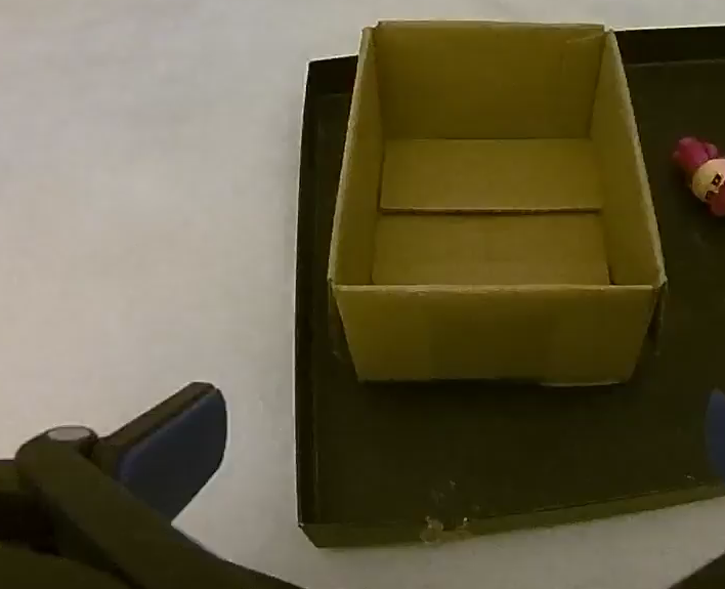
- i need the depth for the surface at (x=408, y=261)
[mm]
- 425 mm
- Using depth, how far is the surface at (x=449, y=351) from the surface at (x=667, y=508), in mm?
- 130 mm
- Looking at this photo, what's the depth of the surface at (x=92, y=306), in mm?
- 450 mm
